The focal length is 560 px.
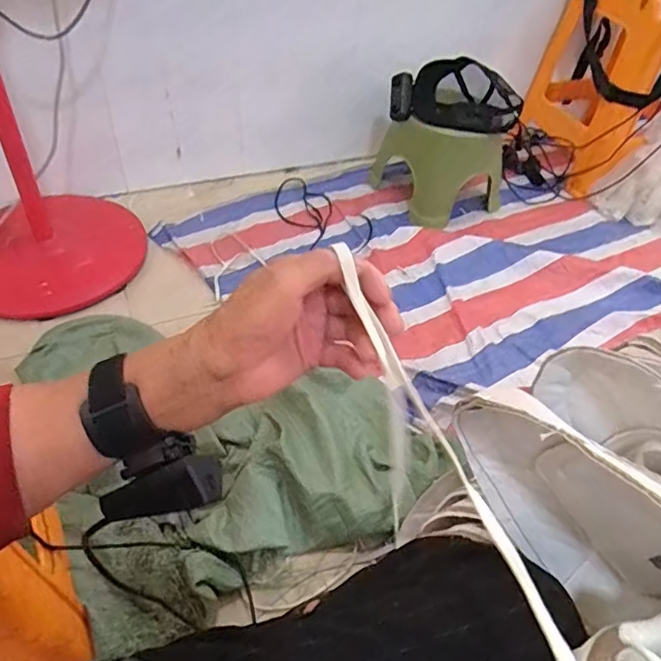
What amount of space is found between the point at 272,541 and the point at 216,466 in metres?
0.52

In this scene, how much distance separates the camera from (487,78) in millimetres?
1382

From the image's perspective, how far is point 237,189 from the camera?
5.628ft

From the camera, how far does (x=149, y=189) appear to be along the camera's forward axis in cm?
178.1

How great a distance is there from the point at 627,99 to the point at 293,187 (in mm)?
928

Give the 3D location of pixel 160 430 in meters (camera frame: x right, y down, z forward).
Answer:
(-0.100, 0.059, 0.329)

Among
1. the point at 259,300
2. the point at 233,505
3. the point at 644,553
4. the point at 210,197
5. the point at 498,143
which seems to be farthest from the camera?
the point at 210,197

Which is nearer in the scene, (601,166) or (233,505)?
(233,505)

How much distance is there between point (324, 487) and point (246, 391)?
0.56 meters

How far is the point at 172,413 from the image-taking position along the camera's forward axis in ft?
1.06

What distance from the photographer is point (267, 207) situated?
5.248ft

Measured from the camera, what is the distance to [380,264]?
4.618 feet

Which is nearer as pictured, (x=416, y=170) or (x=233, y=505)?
(x=233, y=505)

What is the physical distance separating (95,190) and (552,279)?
1.37 metres

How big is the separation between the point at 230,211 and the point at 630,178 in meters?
1.12

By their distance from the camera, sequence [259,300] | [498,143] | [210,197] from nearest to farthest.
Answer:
[259,300], [498,143], [210,197]

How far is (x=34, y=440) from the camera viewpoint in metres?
0.32

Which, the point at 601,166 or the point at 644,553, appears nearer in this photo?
the point at 644,553

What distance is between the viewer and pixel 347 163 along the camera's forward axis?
5.756ft

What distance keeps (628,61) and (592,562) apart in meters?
1.46

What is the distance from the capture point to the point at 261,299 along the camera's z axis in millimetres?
306

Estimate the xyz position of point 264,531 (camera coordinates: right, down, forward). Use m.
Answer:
(-0.096, 0.292, 0.812)

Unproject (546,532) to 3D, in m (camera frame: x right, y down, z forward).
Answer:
(0.164, 0.153, 0.423)
